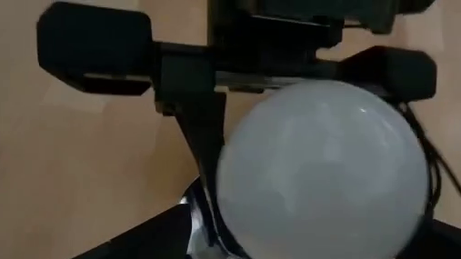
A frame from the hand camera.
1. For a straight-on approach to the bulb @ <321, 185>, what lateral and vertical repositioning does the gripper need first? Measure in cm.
Right: 0.7 centimetres, up: 2.1 centimetres
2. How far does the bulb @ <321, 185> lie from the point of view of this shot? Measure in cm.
8.3 centimetres
